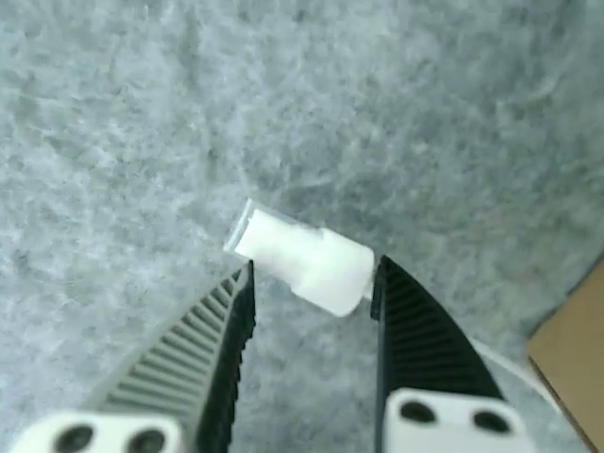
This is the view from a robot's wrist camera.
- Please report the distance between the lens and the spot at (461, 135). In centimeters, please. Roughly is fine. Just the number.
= 12
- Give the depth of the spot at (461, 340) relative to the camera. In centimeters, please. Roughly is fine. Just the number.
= 10
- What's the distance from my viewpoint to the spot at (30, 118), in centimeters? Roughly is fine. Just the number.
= 13
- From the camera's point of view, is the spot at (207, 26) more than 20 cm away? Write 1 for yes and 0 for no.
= 0
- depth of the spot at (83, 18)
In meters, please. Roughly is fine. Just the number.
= 0.11
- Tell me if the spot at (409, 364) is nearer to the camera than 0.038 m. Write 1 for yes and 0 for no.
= 0
